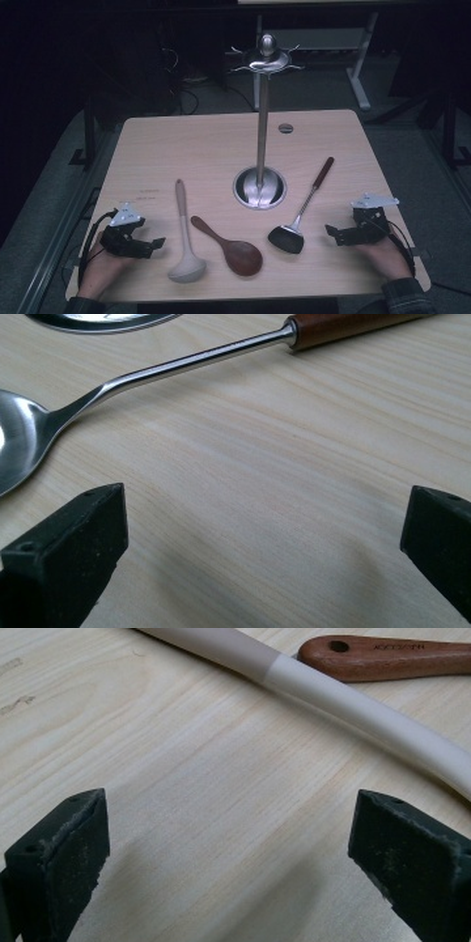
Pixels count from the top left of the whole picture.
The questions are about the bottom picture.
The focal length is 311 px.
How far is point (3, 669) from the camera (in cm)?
15.0
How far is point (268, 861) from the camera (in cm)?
11.2
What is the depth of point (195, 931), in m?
0.101
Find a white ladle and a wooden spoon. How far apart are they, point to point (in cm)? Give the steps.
White ladle: at (357, 708), depth ≈ 12.6 cm
Wooden spoon: at (414, 658), depth ≈ 14.4 cm
Gap across the image ≈ 4.6 cm
Depth gap = 14.4 − 12.6 = 1.8 cm
Total distance = √(gap across the image² + depth gap²) = √(4.6² + 1.8²) = 4.9 cm
